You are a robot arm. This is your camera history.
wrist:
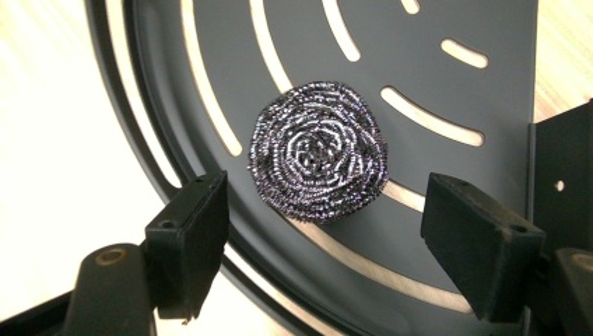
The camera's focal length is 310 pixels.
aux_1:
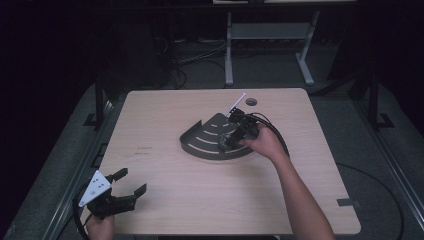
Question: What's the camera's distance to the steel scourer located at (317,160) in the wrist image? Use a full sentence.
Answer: The camera's distance to the steel scourer located at (317,160) in the wrist image comes out to 0.119 m.

